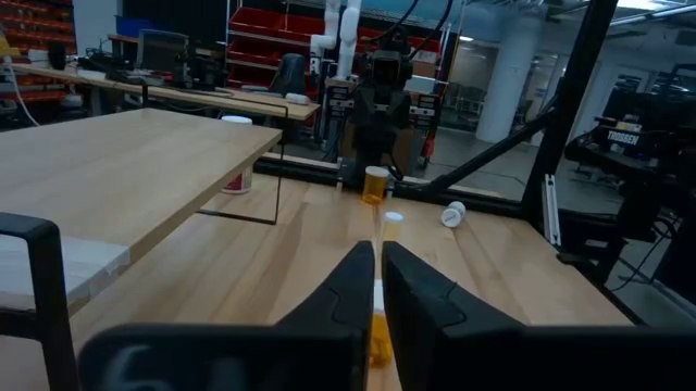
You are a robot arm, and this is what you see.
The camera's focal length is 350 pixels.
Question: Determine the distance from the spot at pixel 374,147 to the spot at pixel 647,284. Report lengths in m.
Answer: 3.17 m.

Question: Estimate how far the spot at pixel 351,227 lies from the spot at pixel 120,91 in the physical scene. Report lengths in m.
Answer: 2.34 m.

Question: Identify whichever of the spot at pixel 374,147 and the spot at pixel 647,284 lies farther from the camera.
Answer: The spot at pixel 647,284.

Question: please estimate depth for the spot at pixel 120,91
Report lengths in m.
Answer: 2.24 m.

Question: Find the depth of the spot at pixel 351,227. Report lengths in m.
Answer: 0.59 m.

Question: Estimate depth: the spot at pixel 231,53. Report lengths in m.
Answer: 3.97 m.

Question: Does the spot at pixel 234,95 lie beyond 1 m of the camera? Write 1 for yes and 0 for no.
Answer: 1

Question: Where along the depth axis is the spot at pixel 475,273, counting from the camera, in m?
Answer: 0.51 m.

